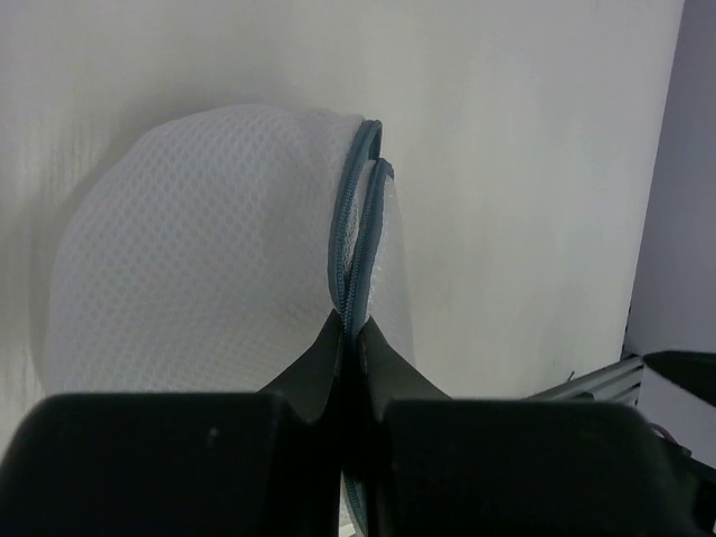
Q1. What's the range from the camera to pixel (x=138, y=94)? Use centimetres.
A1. roughly 17.9 cm

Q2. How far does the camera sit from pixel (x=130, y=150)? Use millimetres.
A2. roughly 177 mm

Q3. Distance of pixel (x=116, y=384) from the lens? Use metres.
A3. roughly 0.175 m

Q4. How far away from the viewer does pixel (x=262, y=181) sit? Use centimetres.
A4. roughly 18.8 cm

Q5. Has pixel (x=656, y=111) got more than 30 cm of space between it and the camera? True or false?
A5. true

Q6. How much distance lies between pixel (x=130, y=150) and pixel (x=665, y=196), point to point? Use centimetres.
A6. roughly 73.1 cm

